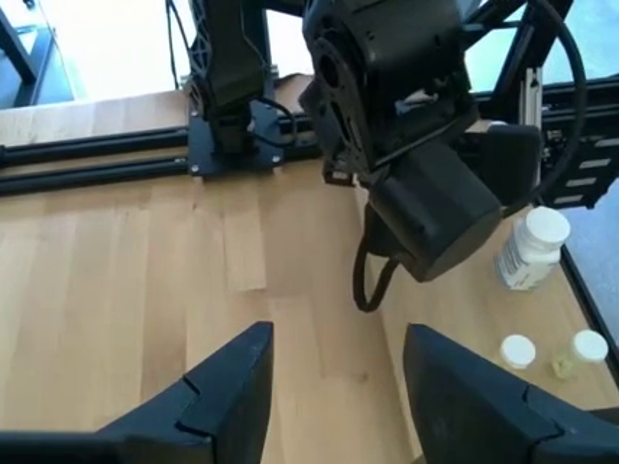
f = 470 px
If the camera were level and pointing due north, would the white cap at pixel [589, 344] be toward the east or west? East.
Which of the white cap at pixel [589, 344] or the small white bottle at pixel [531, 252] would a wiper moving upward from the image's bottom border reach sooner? The white cap.
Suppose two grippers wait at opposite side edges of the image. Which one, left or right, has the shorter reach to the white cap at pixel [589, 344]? Right.
